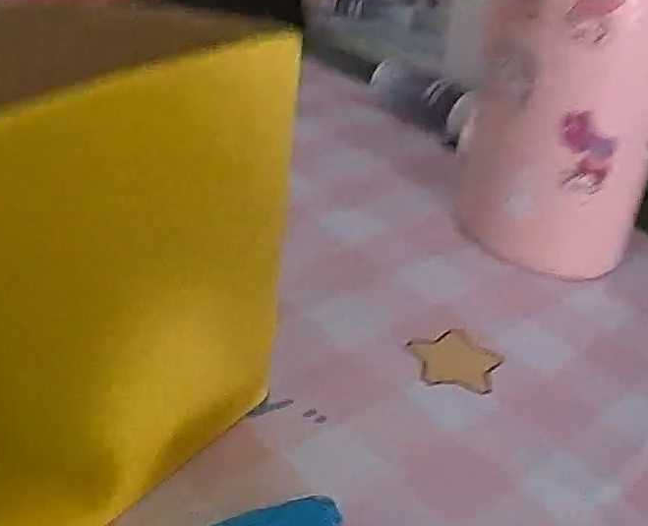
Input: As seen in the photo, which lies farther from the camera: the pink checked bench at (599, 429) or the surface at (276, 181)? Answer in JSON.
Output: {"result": "pink checked bench at (599, 429)"}
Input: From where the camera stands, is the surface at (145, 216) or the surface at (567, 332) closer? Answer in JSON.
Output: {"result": "surface at (145, 216)"}
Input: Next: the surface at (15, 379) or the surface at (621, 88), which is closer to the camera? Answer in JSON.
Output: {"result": "surface at (15, 379)"}
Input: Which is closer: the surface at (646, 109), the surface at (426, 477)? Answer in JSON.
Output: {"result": "surface at (426, 477)"}
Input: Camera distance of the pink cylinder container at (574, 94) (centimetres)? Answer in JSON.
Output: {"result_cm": 28.5}
